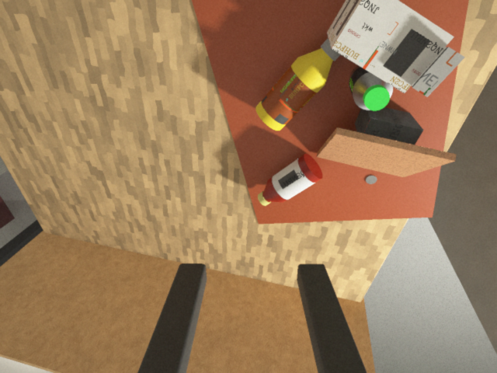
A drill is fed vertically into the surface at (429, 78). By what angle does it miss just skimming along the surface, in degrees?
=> 75 deg
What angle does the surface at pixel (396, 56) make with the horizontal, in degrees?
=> 0 deg
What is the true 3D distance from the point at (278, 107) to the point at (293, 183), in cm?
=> 15.0 cm
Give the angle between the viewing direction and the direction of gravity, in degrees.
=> 37 deg
